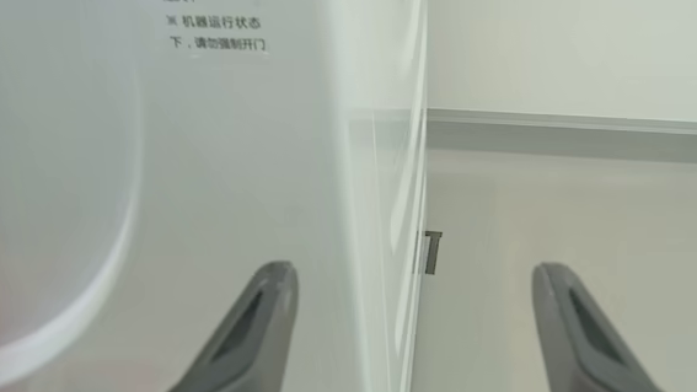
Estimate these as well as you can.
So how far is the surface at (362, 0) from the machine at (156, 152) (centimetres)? Close to 8.9 centimetres.
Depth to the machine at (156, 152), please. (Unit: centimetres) Looks like 22.0 centimetres.
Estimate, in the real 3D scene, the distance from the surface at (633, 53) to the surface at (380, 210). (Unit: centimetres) Best guess: 65.9 centimetres.
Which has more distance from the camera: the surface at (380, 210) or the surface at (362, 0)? The surface at (380, 210) is deeper.
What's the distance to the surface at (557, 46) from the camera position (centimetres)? Roughly 81.7 centimetres from the viewpoint.
